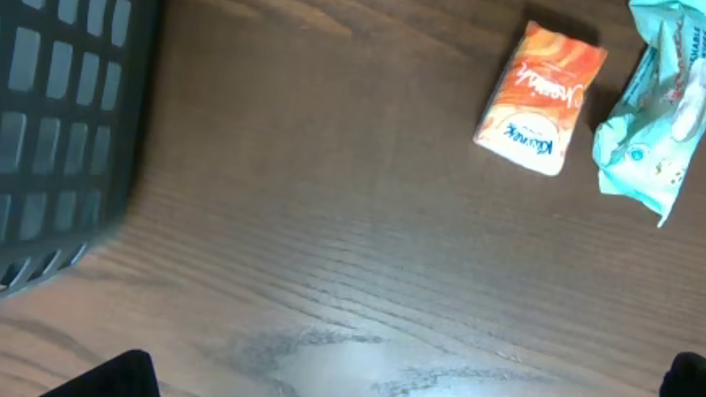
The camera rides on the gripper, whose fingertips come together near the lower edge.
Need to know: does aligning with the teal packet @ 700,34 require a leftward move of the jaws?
no
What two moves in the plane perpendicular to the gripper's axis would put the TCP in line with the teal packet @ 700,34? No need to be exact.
right: 6 in and up: 1 in
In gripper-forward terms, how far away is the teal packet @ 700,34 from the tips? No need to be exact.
8 in
